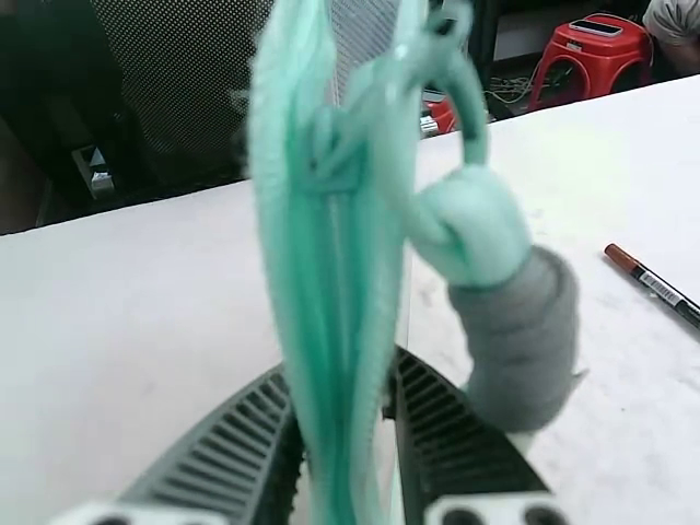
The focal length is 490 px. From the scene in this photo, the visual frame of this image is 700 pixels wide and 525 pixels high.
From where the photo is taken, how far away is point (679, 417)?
0.792 feet

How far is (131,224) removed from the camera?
1.353 feet

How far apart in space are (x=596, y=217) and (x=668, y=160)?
0.109 meters

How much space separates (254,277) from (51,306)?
0.484ft

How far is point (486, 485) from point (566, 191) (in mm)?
343

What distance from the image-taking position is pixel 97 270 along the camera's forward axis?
1.234ft

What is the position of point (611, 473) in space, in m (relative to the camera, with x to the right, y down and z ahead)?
(0.116, 0.094, 0.222)

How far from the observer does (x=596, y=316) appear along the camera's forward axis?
293mm

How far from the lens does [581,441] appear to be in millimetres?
235

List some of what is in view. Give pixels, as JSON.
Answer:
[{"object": "mint-green pouch", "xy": [329, 275]}]

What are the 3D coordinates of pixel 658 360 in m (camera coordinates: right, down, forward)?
(0.165, 0.052, 0.268)

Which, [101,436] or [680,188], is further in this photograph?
[680,188]

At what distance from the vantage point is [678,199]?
0.371m

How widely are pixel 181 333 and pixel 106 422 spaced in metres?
0.066

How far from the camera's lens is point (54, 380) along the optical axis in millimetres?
304

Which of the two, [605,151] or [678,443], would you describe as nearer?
[678,443]

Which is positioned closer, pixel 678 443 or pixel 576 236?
pixel 678 443

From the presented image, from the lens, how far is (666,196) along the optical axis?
374 millimetres
